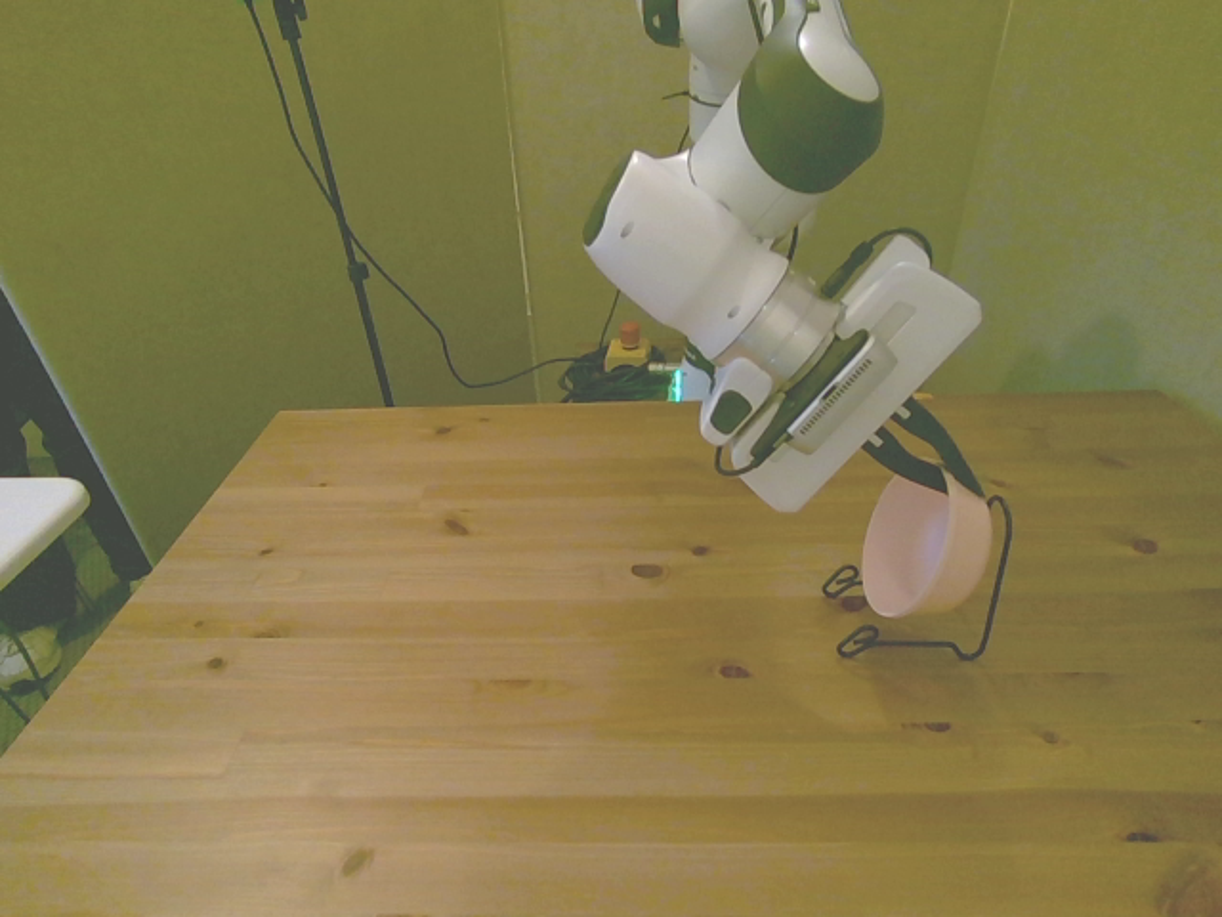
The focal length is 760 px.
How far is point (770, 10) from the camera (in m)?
0.52
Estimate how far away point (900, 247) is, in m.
0.50
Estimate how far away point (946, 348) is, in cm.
50.7
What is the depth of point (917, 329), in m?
0.51
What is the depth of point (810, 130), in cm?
46.0
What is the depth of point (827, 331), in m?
0.50
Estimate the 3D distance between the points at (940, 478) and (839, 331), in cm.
13.5
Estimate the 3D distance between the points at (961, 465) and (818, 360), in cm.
13.6
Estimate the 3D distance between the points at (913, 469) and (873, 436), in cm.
3.9
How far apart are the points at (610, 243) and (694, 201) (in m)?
0.06
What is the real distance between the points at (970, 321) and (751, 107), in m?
0.20
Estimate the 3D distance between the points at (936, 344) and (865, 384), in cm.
5.1
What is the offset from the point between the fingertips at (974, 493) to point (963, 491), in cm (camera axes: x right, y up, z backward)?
-1.3, 0.2, 1.0
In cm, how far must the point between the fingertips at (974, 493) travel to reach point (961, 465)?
3.3
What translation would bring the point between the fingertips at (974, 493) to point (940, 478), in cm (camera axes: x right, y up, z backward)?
-3.1, 1.2, 1.2
